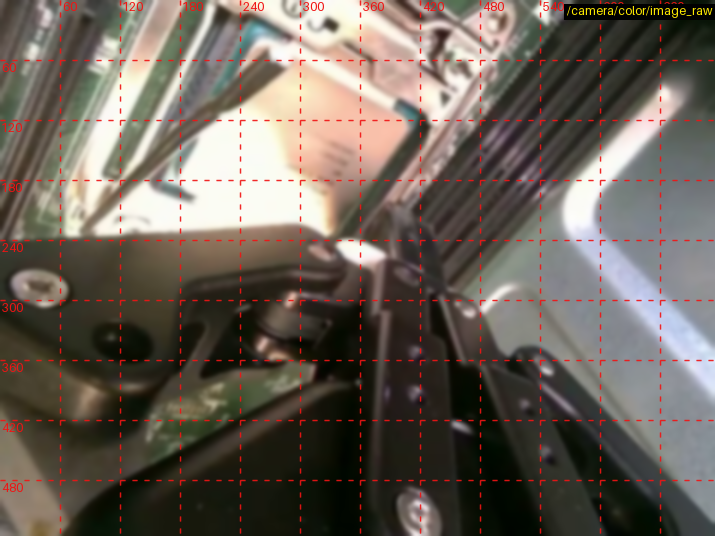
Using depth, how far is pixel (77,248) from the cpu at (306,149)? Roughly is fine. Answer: Estimated: 6 cm.
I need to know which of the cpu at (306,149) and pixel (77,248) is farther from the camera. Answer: It would be the cpu at (306,149).
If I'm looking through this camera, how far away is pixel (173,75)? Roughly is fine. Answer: Roughly 11 cm from the viewpoint.
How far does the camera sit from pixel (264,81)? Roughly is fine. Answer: About 11 cm.
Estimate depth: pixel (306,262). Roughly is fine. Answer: About 10 cm.
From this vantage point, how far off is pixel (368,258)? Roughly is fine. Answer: The depth is 13 cm.
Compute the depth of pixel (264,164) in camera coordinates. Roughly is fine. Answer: Approximately 13 cm.
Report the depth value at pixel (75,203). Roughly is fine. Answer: Depth: 12 cm.
